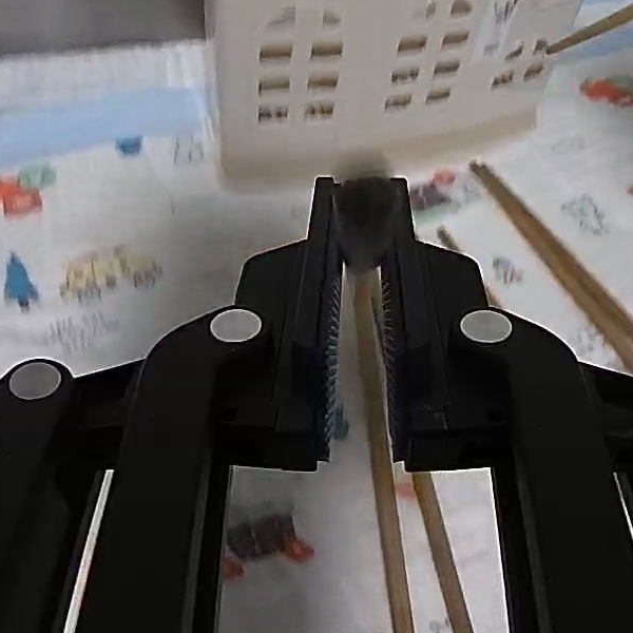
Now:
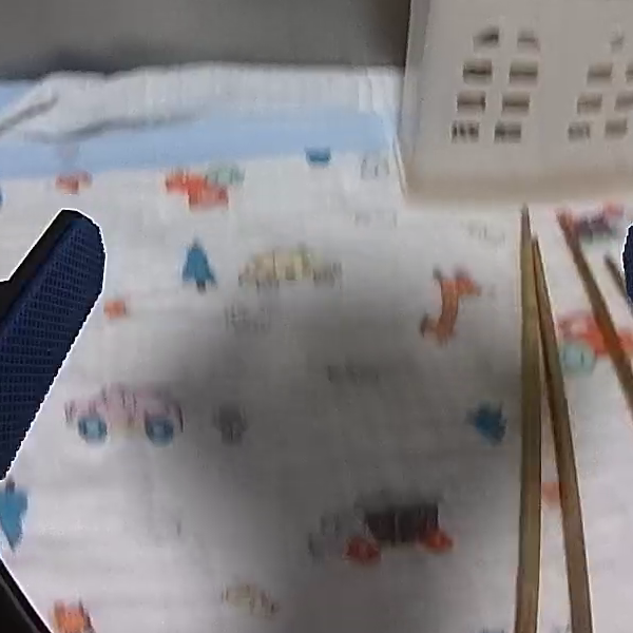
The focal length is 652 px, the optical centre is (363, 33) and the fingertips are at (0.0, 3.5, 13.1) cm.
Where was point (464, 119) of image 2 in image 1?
[269, 102]
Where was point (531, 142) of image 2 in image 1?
[346, 118]
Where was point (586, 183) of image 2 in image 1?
[412, 151]
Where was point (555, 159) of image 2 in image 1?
[376, 131]
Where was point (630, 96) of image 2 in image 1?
[450, 62]
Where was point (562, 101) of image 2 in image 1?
[375, 75]
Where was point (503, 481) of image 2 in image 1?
[355, 480]
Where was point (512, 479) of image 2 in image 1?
[364, 477]
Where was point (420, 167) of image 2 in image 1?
[232, 150]
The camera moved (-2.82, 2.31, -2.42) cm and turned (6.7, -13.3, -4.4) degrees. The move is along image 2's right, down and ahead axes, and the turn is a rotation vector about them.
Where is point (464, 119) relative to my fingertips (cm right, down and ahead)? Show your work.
Same point in image 1: (269, 102)
Lens distortion: small
Corrected for the turn = (269, 102) rotated by (-6.7, 13.3, 4.4) degrees = (413, 178)
Parallax in y = 178 − 119 = 59 px
Pixels from centre = 178 − 33 = 145 px
Depth = (focal length × move down − pixels from centre × move ahead) ÷ parallax = (652 × 2.31 − 145 × (-2.42)) ÷ 59 = (1506.12 − (-350.9)) ÷ 59 = 1857.02 ÷ 59 = 31.5 cm
Right of the camera = (x − centre x) × depth ÷ focal length = (464 − 363) × 31.5 ÷ 652 = 4.9 cm
Down from the camera = (y − centre y) × depth ÷ focal length = (119 − 33) × 31.5 ÷ 652 = 4.2 cm
Offset = (right, down, depth) − fingertips = (4.9, 4.2, 31.5) − (0.0, 3.5, 13.1) = (4.9, 0.7, 18.4) cm
Would the fingertips close on that exact spot? no
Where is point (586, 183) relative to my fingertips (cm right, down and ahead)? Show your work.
Same point in image 1: (412, 151)
Lens distortion: too large to triangulate
Estimated depth ≈ 34.7 cm
Right of the camera ≈ 12.6 cm
Down from the camera ≈ 8.5 cm
Offset = (right, down, depth) − fingertips = (12.6, 8.5, 34.7) − (0.0, 3.5, 13.1) = (12.6, 5.0, 21.6) cm
Would the fingertips close on that exact spot? no
